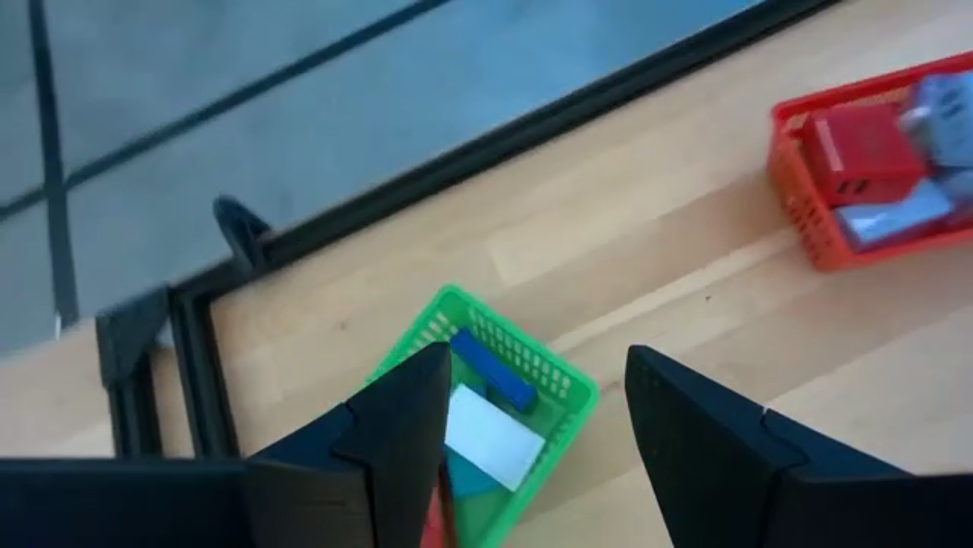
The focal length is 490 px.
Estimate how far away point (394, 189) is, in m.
0.39
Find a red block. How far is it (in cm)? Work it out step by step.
Pixel: (867, 165)
Endpoints: (854, 107), (873, 201)
Apparent size = sqrt((873 - 854)^2 + (201 - 107)^2) = 96 px
Physical size: about 5.9 cm
Distance = focal length * physical size / apparent size = 490 * 5.9 / 96 = 30.1 cm
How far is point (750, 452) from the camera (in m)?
0.06
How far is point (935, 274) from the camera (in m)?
0.32
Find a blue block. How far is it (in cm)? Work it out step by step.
Pixel: (511, 388)
Endpoints: (454, 337), (533, 406)
Apparent size = sqrt((533 - 454)^2 + (406 - 337)^2) = 105 px
Physical size: about 6.5 cm
Distance = focal length * physical size / apparent size = 490 * 6.5 / 105 = 30.3 cm
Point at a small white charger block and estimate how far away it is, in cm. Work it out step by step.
Pixel: (494, 442)
Endpoints: (470, 462), (504, 412)
Apparent size = sqrt((504 - 470)^2 + (462 - 412)^2) = 60 px
Physical size: about 3.4 cm
Distance = focal length * physical size / apparent size = 490 * 3.4 / 60 = 27.8 cm
